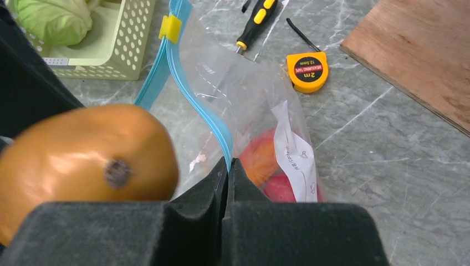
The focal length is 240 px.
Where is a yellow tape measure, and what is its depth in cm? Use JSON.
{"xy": [307, 65], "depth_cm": 34.2}
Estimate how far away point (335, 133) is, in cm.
33.7
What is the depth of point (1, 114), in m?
0.121
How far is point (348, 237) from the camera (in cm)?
3.0
